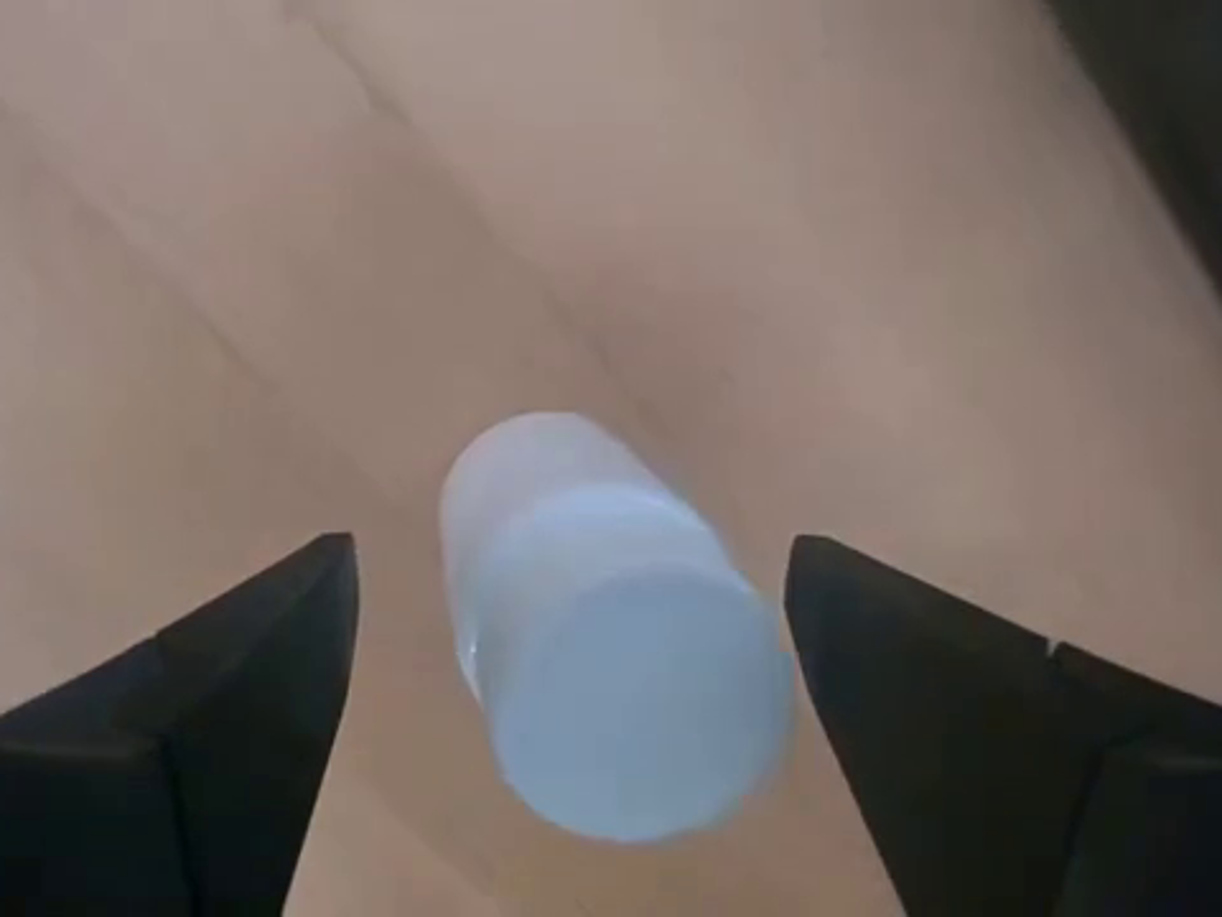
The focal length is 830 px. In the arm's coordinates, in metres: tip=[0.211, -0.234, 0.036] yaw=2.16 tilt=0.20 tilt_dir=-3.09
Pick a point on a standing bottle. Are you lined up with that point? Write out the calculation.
Standing bottle: pixel (609, 640)
Where the gripper would land: (575, 595)
Error right in the image ≈ 0.001 m
Error up in the image ≈ 0.001 m
Image right, in the arm's axes = (cos(yaw), sin(yaw)) = (cos(2.16), sin(2.16)) = (-0.556, 0.831)
Image up, in the arm's axes = (-sin(yaw), cos(yaw)) = (-0.831, -0.556)
Move = error right × image right + error up × image up = 0.001 × (-0.556, 0.831) + 0.001 × (-0.831, -0.556) = (-0.001, 0.000) m
Goal = tip + move = (0.211, -0.234) + (-0.001, 0.000) = (0.210, -0.234) m
Length of the move = √((-0.001)² + 0.000²) = 0.001 m
Lined up (within 0.02 m)? 0.001 < 0.02, so yes
